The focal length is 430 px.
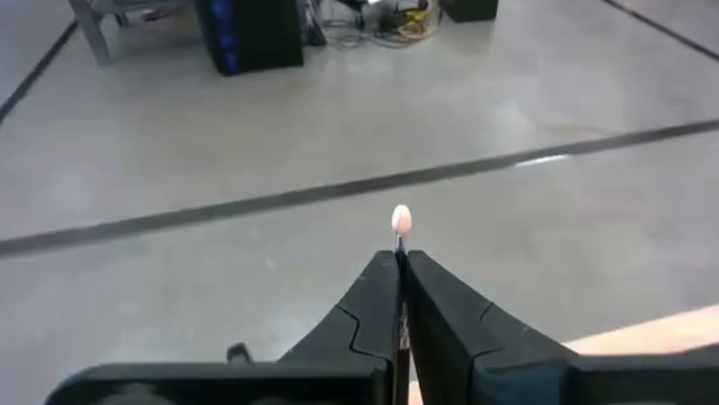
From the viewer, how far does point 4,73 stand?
232.4 centimetres

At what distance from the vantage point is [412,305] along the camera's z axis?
9.4 cm

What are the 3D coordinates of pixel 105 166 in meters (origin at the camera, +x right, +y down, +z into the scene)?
(-1.015, -0.143, 1.708)

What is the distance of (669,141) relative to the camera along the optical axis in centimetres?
171.9

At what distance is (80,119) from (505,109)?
77.23 inches

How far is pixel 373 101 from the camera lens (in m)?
2.012

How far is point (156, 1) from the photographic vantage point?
94.44 inches

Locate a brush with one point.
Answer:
(401, 230)

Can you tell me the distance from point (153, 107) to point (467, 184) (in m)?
1.495

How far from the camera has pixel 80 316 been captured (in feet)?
3.976

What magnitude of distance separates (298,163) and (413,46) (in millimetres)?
1207

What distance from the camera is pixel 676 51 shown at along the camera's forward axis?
7.619 ft

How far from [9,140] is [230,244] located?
1.281 metres

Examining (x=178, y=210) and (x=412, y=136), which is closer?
(x=178, y=210)

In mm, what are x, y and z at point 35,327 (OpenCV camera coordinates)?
(-901, 348, 1194)

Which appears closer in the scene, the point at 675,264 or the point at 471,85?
the point at 675,264

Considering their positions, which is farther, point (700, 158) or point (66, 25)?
point (66, 25)

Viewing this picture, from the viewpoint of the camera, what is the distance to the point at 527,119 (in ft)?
6.137
